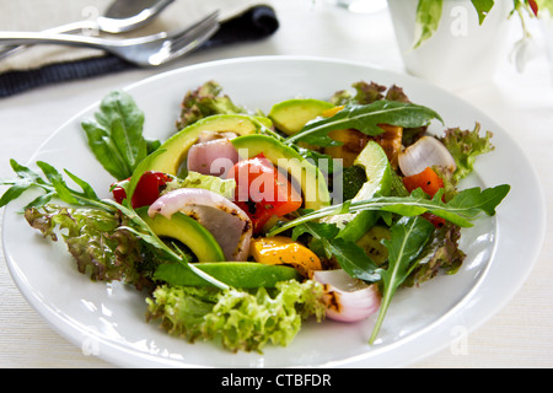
Query: the depth at the avocado slice at pixel (227, 274), in m? Leave out the unit.
Result: 0.462
Query: Could you check if pixel (141, 117) is closer to the camera than 0.9 m? True or false?
Result: True.
Query: Guess how far the arugula leaf at pixel (417, 206) is from the lens. Give it in m. Leave out the unit.
Result: 0.478
Query: How far away does the grilled red onion at pixel (210, 217) sit from the point where this was shot, in m? Leave out the unit.
Result: 0.488
Query: distance camera the frilly lettuce leaf at pixel (237, 313)
Give it in m. Leave out the unit.
Result: 0.433
Query: How much larger is the depth of pixel (503, 166) than that of pixel (82, 335), in m? Leave out the unit.
Result: 0.102
Query: Give me the range from the camera to the yellow pepper piece at pixel (284, 253). Give it in m. Leave out the unit.
Result: 0.476
Query: Not the pixel distance, the real one: how far is the frilly lettuce leaf at pixel (237, 313) from the arugula leaf at pixel (417, 206), in m? Leave out the unit.
Result: 0.112
